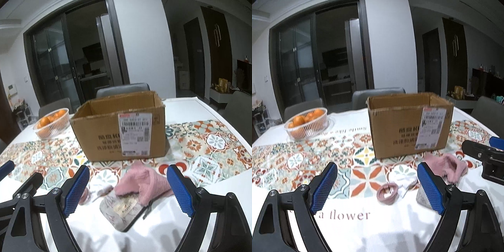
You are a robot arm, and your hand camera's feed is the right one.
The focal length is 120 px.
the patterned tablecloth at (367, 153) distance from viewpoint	0.365 m
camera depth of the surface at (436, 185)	0.073 m
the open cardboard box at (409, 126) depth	0.287 m
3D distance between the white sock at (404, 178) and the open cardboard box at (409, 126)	0.126 m
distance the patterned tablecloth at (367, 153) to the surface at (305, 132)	0.313 m
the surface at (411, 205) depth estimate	0.197 m
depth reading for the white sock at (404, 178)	0.243 m
